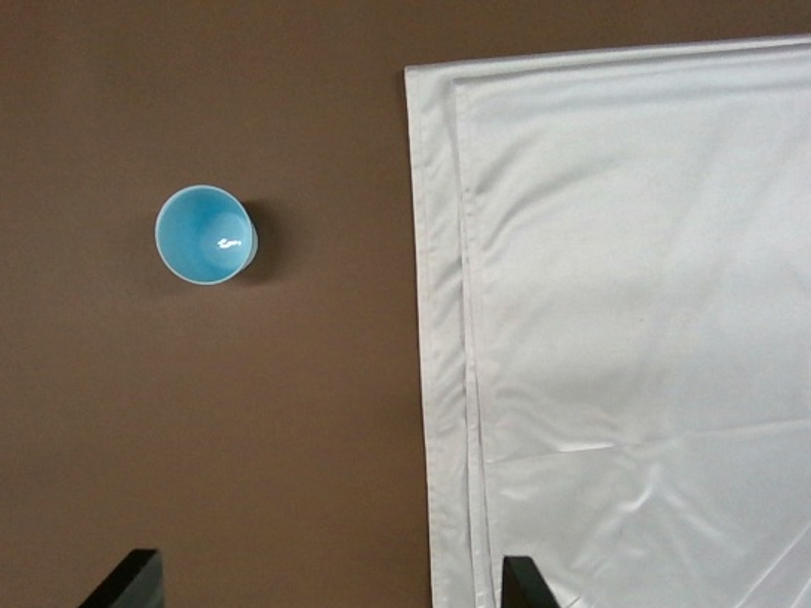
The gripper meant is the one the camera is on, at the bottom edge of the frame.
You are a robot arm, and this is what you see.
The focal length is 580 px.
Quick one: lateral offset from the jaws to the cup? Roughly is fine.
5 inches to the left

Along the tool's pointing axis, how far past the tip is the cup? Roughly is fine.
15 inches

